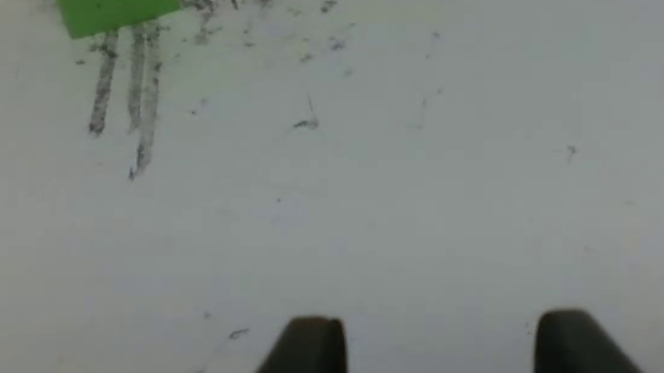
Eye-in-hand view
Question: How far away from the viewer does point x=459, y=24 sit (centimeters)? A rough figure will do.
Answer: About 33 cm

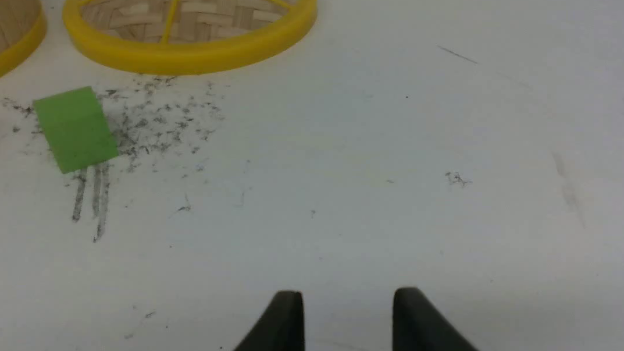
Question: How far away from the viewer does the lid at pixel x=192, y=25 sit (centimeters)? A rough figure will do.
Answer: About 42 cm

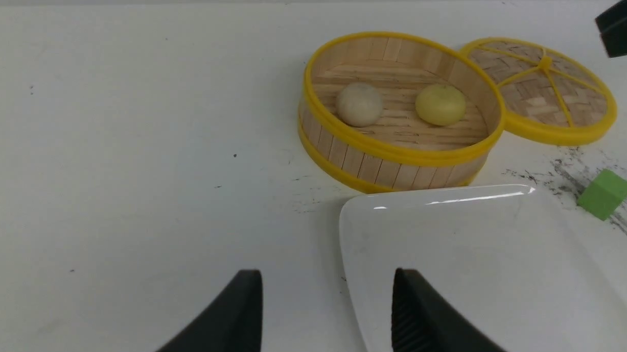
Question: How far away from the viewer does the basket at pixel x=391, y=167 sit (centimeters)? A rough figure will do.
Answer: About 45 cm

